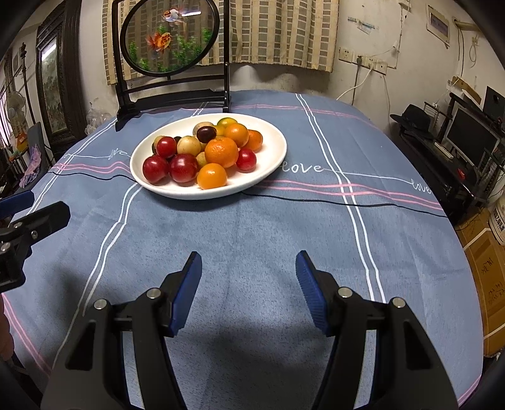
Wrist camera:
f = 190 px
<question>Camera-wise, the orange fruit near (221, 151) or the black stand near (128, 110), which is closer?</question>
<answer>Looks like the orange fruit.</answer>
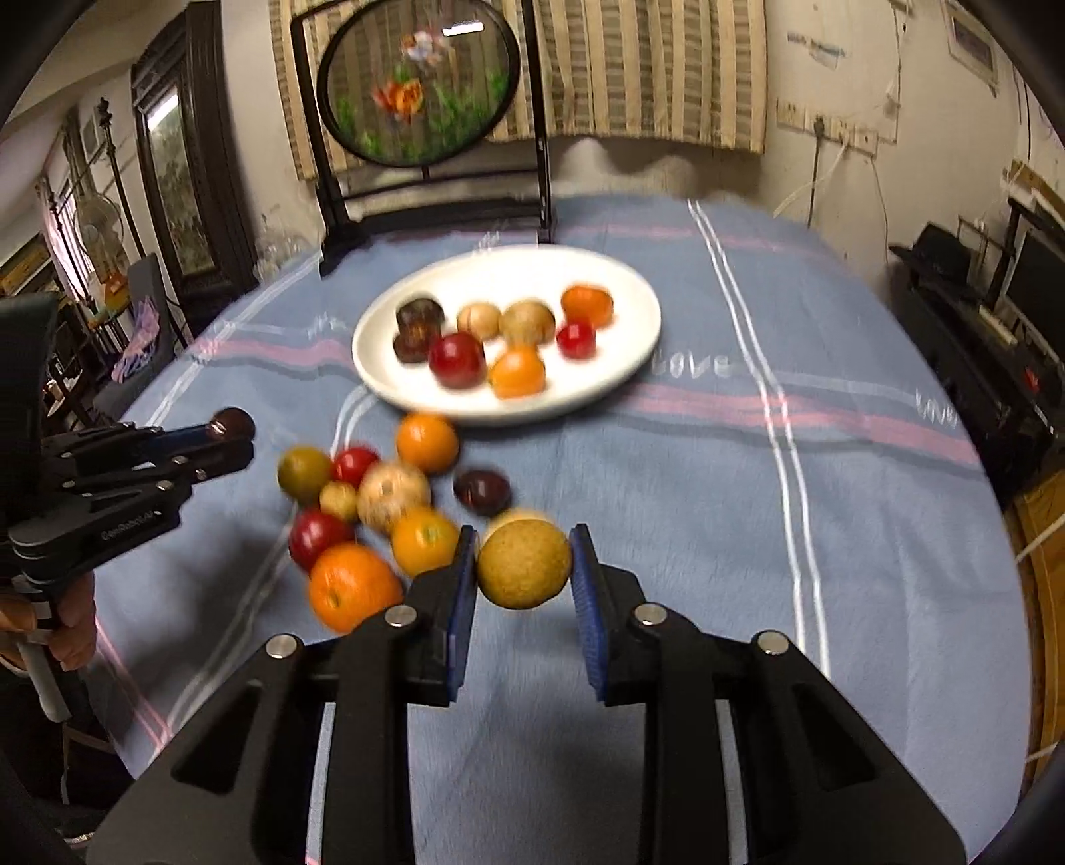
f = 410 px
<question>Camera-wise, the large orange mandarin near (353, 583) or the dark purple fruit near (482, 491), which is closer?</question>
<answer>Looks like the large orange mandarin.</answer>
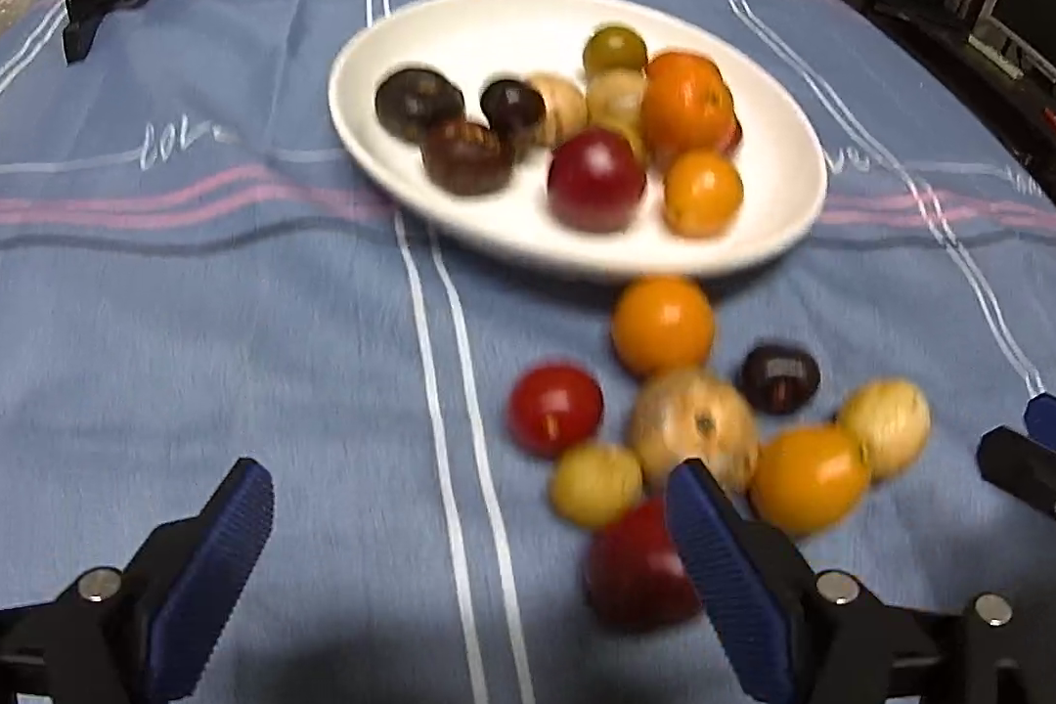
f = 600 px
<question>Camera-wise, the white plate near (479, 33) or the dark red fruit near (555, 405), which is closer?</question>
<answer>Looks like the dark red fruit.</answer>
